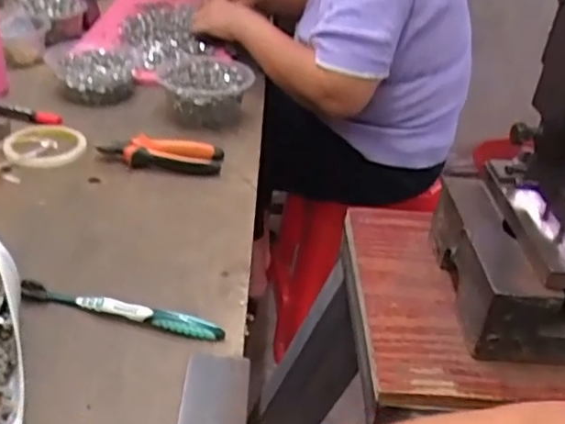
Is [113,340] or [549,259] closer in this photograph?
[113,340]

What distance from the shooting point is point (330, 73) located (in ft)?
3.322

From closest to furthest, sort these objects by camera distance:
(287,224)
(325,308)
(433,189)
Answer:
(325,308) < (433,189) < (287,224)

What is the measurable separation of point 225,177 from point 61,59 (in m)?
0.332

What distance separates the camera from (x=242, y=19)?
1.038 metres

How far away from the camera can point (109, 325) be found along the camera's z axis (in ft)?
1.714

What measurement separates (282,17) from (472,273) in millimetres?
1077

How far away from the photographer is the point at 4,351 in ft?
1.459

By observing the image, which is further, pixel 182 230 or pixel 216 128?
pixel 216 128

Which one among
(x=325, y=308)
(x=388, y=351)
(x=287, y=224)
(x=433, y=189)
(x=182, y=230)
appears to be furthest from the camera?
(x=287, y=224)

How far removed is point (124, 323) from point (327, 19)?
657 mm

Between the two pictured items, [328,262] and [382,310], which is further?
[328,262]

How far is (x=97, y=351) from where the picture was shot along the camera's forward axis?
50.3cm

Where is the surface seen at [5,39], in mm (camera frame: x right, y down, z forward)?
(-428, -266, 948)

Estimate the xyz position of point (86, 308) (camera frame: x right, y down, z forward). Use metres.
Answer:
(-0.169, 0.083, 0.531)

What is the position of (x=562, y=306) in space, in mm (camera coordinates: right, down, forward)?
(245, 82, 548)

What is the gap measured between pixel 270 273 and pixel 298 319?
21.0cm

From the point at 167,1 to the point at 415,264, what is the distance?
3.303ft

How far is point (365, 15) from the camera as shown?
0.987m

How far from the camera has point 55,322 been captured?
52.1 centimetres

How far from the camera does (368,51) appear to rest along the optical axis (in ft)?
3.316

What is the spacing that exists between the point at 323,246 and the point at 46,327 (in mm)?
861

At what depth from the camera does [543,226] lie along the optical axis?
63.9 centimetres
